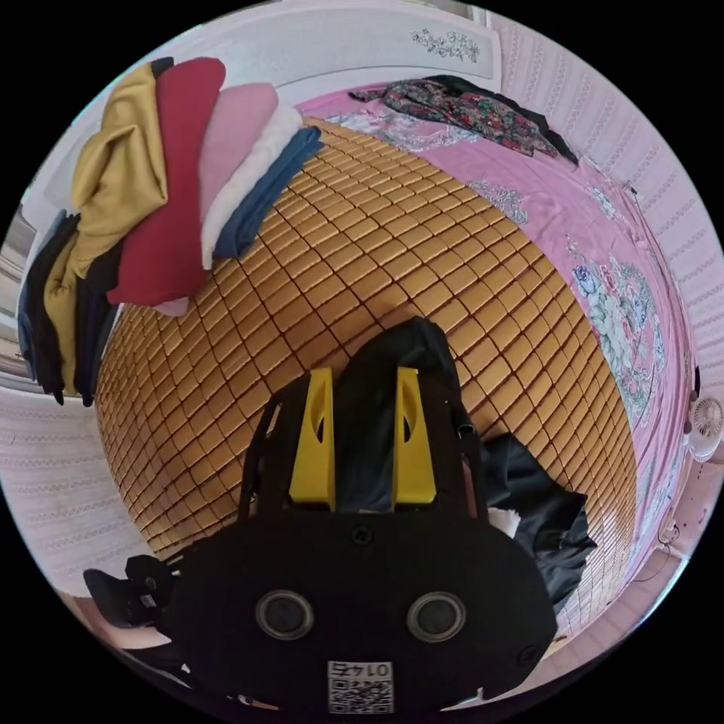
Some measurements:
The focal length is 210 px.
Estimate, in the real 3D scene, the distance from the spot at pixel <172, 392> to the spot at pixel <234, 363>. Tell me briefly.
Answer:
About 4.1 inches.
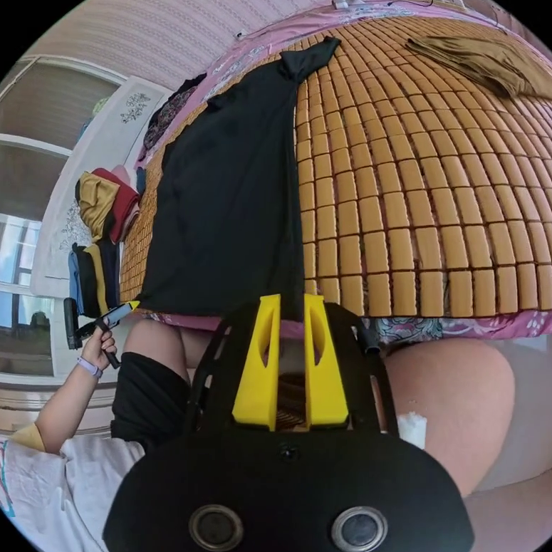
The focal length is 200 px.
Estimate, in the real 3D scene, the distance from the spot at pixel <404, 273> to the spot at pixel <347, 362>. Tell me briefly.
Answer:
About 5.0 inches.
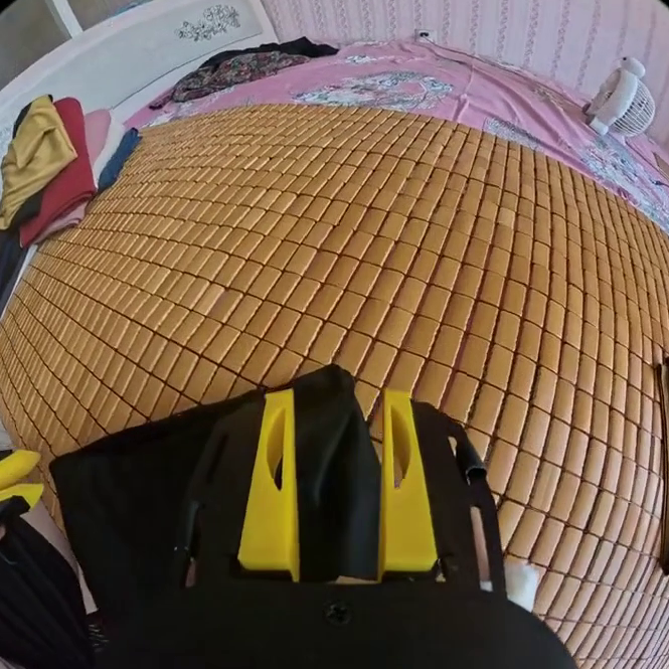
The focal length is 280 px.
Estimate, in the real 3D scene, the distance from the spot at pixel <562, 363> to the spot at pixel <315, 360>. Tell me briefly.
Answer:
About 9.3 inches.
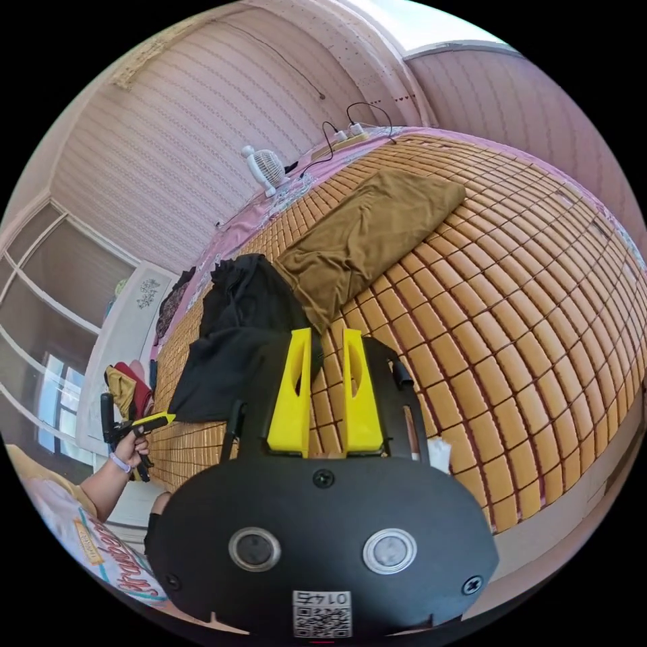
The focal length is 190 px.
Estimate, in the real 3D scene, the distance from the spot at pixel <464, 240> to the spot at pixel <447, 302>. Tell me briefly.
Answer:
About 4.0 inches.
